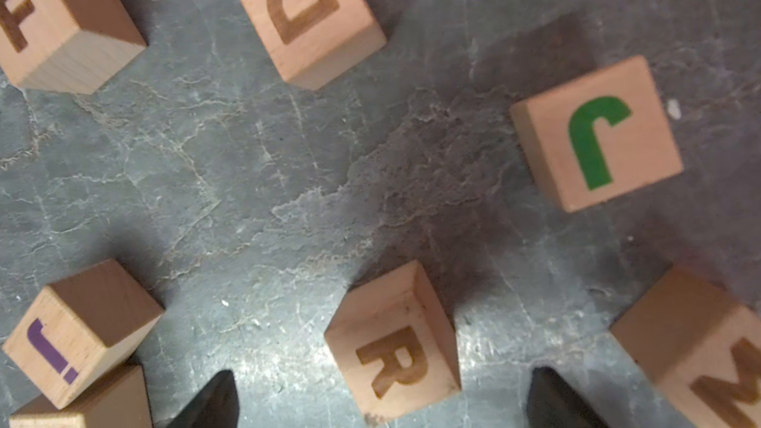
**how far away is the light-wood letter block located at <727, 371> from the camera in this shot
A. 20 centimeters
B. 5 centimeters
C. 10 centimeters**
C

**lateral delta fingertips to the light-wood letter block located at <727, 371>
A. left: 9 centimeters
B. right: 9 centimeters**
B

